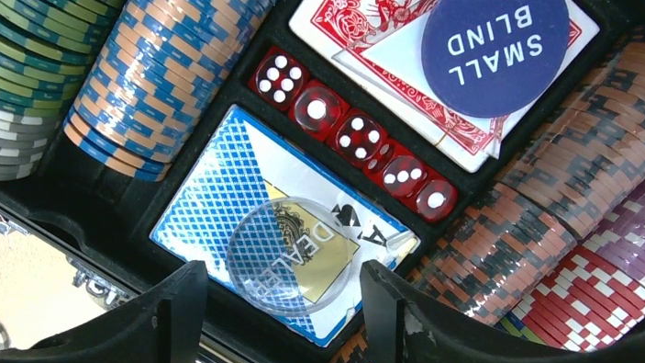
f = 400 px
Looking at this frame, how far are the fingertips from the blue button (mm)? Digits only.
106
